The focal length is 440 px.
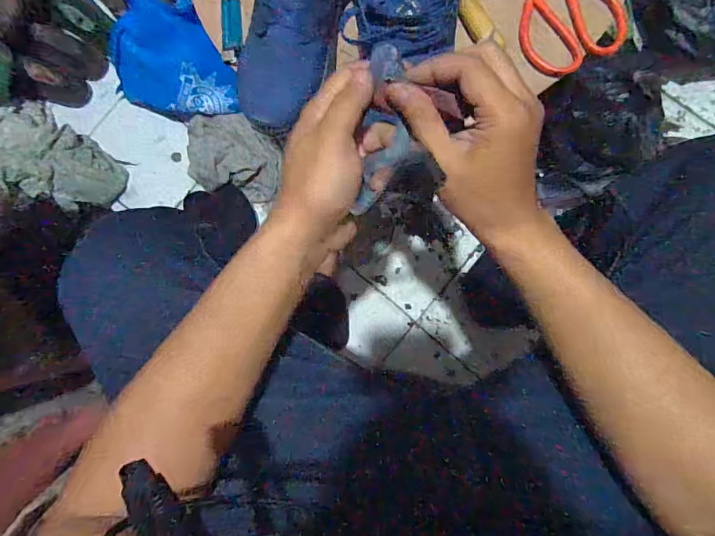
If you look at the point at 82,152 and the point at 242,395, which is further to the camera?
the point at 82,152

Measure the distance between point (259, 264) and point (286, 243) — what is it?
2.6 centimetres

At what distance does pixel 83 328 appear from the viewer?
817 millimetres

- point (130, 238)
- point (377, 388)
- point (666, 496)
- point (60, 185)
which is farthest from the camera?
point (130, 238)

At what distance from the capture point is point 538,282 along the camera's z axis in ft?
1.037

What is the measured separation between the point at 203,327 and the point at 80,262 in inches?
25.66

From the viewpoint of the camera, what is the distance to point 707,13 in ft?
2.120

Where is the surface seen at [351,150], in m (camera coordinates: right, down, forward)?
(-0.004, -0.079, 0.286)

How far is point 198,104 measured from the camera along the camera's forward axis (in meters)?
0.787

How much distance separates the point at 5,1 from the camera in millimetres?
730

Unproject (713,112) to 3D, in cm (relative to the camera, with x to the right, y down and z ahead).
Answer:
(62.6, -27.5, 75.3)

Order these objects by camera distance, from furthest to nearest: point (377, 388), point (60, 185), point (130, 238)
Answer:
point (130, 238) > point (60, 185) > point (377, 388)

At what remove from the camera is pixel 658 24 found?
681 mm

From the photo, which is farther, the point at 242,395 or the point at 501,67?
the point at 242,395

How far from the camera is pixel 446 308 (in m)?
0.820

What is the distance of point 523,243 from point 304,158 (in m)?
0.163

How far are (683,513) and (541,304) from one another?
149 millimetres

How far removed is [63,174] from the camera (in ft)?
2.625

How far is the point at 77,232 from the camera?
0.818 m

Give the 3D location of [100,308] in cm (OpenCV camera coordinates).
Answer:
(-49.2, 7.3, 86.2)

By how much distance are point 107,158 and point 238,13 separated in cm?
51.3

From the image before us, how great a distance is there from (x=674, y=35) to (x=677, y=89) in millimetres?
110

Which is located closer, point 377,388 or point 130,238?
point 377,388
